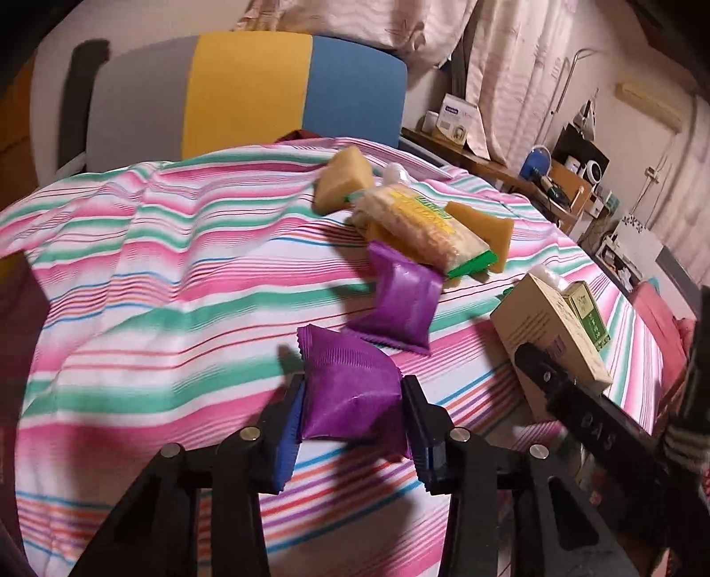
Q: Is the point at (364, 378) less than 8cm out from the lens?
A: no
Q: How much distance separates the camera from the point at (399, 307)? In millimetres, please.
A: Maybe 154mm.
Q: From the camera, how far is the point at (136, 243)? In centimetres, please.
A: About 16.4cm.
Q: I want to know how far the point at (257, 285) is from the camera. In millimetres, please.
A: About 160mm.
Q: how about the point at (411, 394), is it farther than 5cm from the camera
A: yes
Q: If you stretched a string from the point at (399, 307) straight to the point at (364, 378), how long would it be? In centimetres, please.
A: Best guess: 6.1cm.
